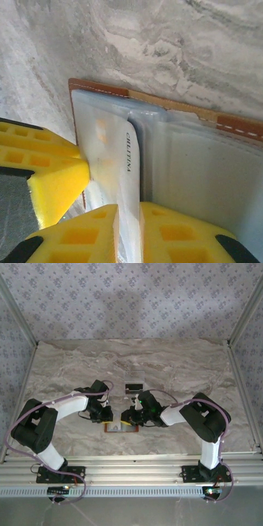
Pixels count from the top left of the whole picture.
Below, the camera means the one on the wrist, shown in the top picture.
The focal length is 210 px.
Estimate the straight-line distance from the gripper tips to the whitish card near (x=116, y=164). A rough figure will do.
2 cm
